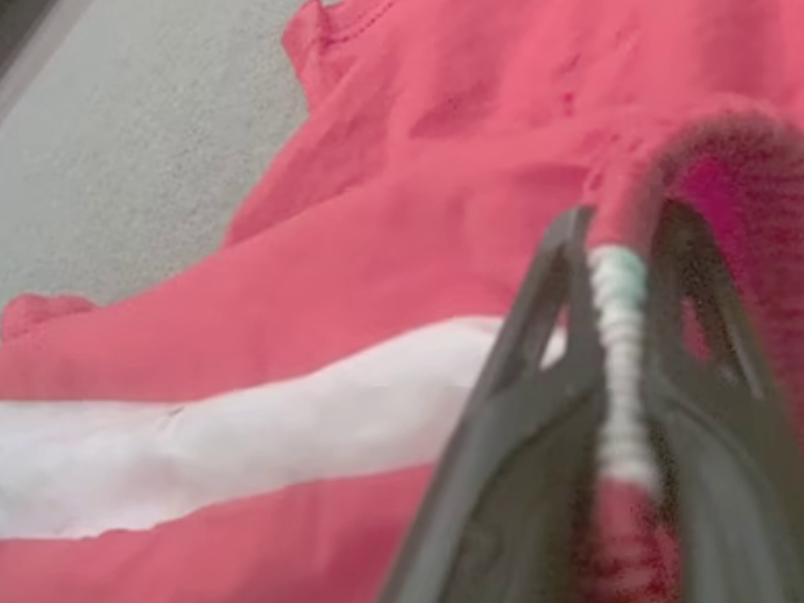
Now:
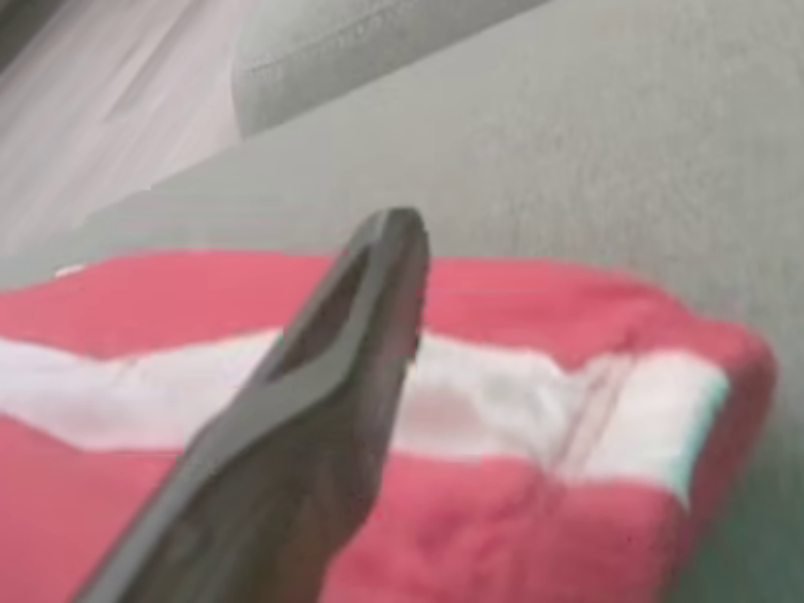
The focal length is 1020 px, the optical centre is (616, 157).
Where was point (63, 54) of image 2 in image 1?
out of view
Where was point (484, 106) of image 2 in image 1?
out of view
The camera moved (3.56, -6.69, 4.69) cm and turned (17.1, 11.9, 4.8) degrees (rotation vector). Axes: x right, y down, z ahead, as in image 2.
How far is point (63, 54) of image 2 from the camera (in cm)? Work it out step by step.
In image 1: out of view, so can't triangulate
Estimated depth ~ 235.5 cm
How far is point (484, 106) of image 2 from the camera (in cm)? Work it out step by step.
In image 1: out of view, so can't triangulate
Estimated depth ~ 28.7 cm
